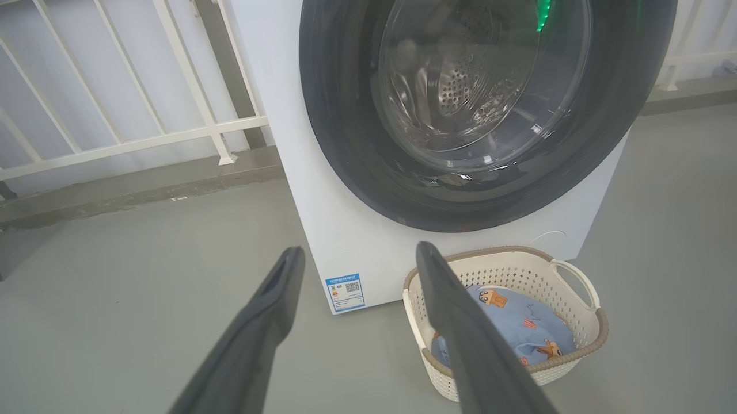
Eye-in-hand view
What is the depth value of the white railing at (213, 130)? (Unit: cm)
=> 104.6 centimeters
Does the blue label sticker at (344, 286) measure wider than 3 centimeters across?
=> yes
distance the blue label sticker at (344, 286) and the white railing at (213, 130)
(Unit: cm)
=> 83.9 centimeters
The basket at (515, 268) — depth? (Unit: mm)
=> 552 millimeters
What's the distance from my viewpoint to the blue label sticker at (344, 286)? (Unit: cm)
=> 54.2 centimeters
